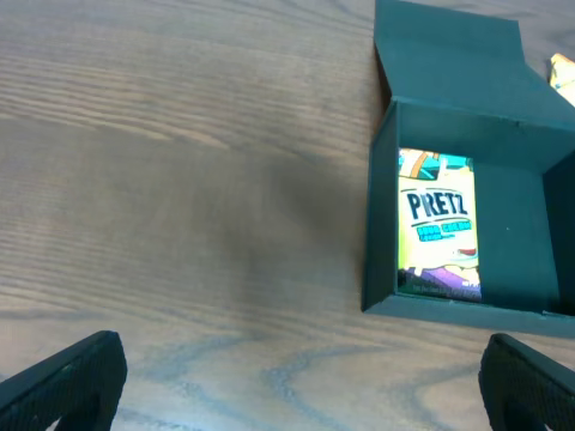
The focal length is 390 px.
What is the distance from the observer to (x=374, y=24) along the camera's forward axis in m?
0.50

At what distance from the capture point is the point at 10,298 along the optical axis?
336 millimetres

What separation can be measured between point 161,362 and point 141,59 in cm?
32.8

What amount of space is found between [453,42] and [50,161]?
0.49 m

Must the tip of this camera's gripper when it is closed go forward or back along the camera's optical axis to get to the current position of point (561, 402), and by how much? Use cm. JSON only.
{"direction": "back", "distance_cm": 3.1}

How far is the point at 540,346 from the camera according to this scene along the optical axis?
1.148 feet

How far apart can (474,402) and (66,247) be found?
1.266 ft

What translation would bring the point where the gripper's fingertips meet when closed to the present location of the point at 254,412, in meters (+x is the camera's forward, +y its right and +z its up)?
(0.219, -0.029, -0.125)

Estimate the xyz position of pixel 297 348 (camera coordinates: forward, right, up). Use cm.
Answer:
(33.5, 0.9, -11.5)

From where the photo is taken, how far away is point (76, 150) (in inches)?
15.53

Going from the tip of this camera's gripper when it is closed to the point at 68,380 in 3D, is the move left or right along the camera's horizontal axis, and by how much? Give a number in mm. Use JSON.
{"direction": "left", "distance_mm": 44}

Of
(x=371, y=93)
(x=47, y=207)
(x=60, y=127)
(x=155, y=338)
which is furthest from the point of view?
(x=371, y=93)

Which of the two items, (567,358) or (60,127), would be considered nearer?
(567,358)

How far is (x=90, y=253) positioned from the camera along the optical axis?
1.165 ft

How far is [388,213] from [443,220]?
67 millimetres

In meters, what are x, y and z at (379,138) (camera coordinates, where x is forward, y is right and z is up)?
(0.392, 0.093, 0.078)

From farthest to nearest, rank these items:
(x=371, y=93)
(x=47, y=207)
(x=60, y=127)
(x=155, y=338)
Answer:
1. (x=371, y=93)
2. (x=60, y=127)
3. (x=47, y=207)
4. (x=155, y=338)

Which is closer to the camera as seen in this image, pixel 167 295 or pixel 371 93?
pixel 167 295

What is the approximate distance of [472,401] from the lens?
328 mm

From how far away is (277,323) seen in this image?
0.34 meters

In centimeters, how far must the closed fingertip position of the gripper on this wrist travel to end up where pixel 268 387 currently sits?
25.2

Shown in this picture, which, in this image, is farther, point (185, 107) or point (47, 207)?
point (185, 107)

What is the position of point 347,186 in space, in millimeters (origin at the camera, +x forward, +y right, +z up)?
(400, 63, 30)

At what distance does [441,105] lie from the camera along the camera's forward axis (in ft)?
1.15

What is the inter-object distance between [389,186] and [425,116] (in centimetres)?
8.5

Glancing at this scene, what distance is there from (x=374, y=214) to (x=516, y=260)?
0.513 ft

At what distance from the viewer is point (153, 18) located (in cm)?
47.0
